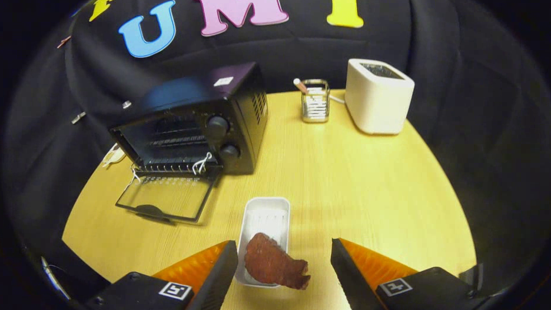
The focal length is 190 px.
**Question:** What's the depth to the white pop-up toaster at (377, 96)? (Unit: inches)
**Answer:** 13.9 inches

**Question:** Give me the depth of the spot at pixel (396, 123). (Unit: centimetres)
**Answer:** 39.2 centimetres

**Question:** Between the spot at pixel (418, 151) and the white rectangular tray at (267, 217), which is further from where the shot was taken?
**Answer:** the spot at pixel (418, 151)

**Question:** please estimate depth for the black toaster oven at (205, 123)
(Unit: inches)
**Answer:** 12.1 inches

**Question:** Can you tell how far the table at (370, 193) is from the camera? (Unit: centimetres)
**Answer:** 30.2 centimetres

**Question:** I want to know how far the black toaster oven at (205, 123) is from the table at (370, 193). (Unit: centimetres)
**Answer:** 31.6 centimetres

